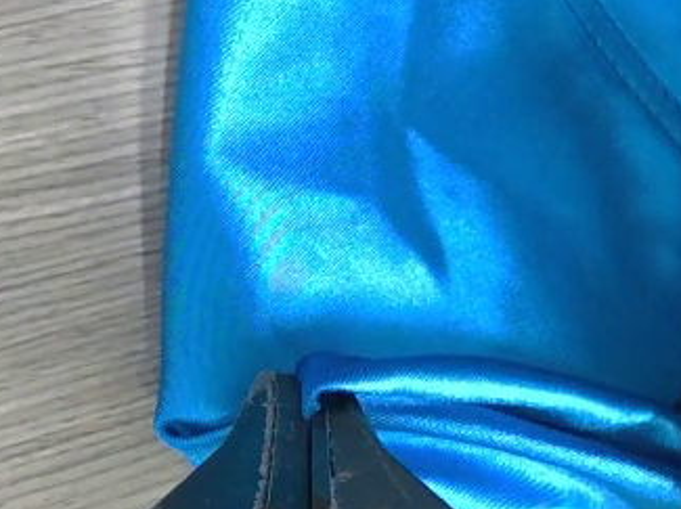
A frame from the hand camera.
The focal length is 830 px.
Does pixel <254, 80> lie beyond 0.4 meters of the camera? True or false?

False

